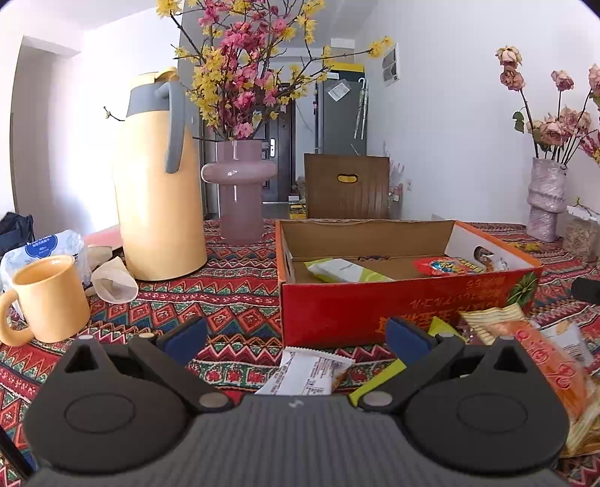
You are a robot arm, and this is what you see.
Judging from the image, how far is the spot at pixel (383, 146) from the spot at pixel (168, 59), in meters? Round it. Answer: 2.25 m
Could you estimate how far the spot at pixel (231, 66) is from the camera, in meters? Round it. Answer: 0.36 m
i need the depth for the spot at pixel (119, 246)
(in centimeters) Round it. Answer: 49 cm
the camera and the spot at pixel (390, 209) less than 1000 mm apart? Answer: no
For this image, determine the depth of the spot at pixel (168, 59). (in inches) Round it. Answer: 80 in
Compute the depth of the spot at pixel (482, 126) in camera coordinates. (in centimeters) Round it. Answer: 100 cm
